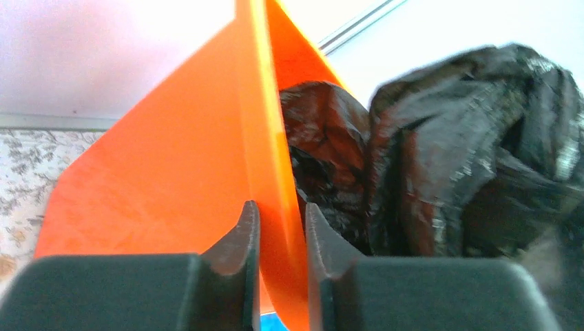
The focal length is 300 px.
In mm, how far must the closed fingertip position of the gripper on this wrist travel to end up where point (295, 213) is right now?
15

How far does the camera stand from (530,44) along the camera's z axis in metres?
0.548

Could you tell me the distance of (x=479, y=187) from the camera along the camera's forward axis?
0.546 feet

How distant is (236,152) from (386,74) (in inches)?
22.88

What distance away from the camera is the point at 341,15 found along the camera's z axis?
62.3 centimetres

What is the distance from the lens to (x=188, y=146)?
0.189m

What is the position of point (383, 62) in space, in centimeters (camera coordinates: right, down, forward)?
(20.1, -23.6, 65.5)

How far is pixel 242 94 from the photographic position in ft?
0.510

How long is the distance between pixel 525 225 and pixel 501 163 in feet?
0.117

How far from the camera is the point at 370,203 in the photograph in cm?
19.0

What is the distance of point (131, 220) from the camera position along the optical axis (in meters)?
0.207

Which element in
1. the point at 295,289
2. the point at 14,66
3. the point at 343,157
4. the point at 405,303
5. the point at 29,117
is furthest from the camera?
the point at 29,117

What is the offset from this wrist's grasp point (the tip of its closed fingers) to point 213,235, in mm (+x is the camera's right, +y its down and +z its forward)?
(-42, 18, 14)

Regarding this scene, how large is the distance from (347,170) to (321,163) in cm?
1.9

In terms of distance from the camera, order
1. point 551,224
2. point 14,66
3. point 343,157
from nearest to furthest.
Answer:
point 551,224
point 343,157
point 14,66

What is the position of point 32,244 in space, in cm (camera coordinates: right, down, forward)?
(-32.2, 9.3, 36.2)

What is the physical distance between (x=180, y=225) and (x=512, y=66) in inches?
9.22

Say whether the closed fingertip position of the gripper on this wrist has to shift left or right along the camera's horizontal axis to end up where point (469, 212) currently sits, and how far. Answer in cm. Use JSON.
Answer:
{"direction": "right", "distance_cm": 10.3}

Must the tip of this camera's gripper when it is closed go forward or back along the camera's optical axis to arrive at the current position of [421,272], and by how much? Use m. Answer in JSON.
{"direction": "back", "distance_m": 0.116}

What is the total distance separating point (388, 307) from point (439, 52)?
70.0 centimetres

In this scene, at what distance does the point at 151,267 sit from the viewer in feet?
0.110

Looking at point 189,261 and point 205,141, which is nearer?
point 189,261

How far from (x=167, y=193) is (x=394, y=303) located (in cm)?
18.5

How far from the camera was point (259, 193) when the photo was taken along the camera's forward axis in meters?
0.139

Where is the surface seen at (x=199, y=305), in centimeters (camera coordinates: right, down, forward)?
(-1.0, 1.5, 3.2)

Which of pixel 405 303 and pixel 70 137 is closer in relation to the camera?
pixel 405 303
